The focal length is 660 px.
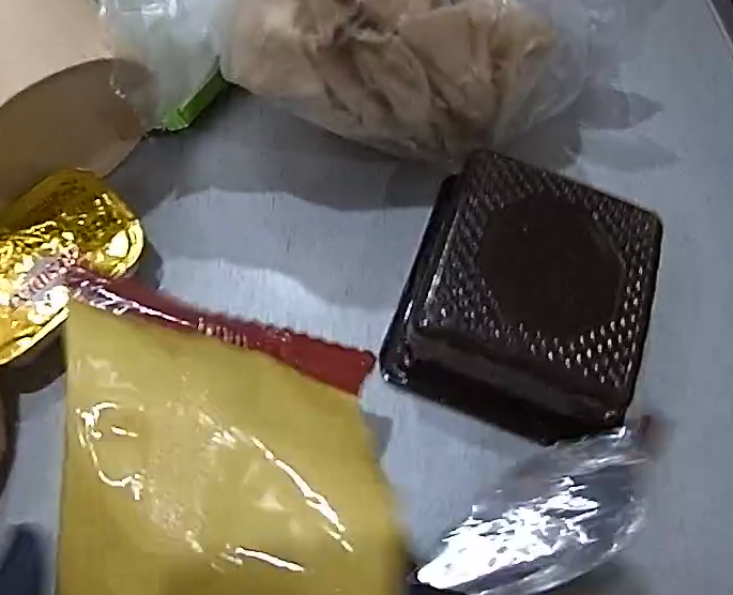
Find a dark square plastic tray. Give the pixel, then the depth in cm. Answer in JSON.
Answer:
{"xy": [531, 303], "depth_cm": 12.3}

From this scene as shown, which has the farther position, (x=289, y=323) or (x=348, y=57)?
(x=289, y=323)

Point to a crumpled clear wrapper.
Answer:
(543, 518)

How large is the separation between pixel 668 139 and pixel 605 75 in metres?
0.026

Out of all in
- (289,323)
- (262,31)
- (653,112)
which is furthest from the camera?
(653,112)

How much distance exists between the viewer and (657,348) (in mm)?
143

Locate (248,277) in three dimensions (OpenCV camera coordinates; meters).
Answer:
(-0.027, -0.005, 0.149)

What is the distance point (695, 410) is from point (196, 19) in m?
0.135

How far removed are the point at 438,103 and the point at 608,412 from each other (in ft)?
0.225

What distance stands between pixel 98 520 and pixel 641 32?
0.658 ft

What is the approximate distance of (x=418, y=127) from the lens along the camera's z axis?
0.452ft

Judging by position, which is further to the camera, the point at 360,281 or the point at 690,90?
the point at 690,90

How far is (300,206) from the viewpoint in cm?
15.8

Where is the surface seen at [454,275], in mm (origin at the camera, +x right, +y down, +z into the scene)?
(17, -4, 125)

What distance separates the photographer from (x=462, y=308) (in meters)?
0.123

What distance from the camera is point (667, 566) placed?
0.123 meters

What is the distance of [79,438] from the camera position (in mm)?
78

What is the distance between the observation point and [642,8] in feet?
0.625

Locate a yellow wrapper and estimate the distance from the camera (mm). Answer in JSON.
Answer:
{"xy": [222, 498], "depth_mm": 76}

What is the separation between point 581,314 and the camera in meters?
0.123
